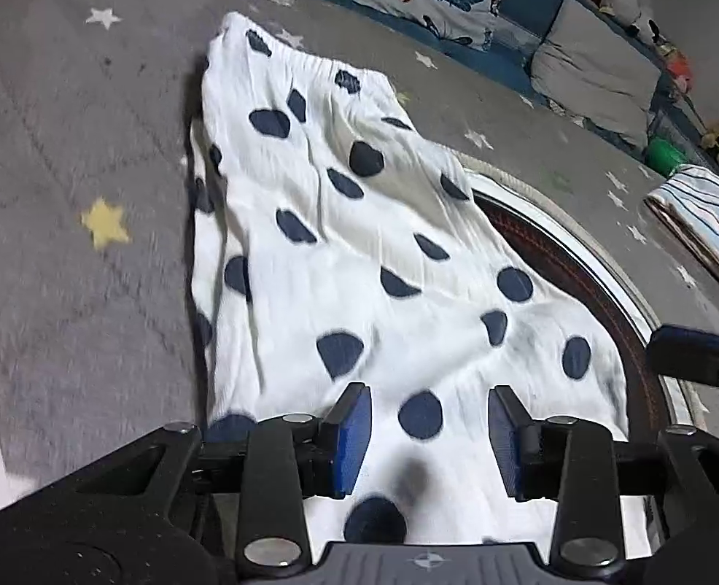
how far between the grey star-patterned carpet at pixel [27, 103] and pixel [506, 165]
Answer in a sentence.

It comes to 31.8cm.

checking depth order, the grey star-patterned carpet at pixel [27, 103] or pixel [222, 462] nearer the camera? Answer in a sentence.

I'd say pixel [222, 462].

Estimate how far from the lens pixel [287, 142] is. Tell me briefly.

22.9cm or so.

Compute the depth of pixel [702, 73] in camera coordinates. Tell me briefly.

Depth: 205.5cm.

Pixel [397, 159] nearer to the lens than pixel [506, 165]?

yes

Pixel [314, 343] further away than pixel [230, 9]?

no

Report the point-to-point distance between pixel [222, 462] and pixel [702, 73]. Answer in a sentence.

That's roughly 277.4cm.

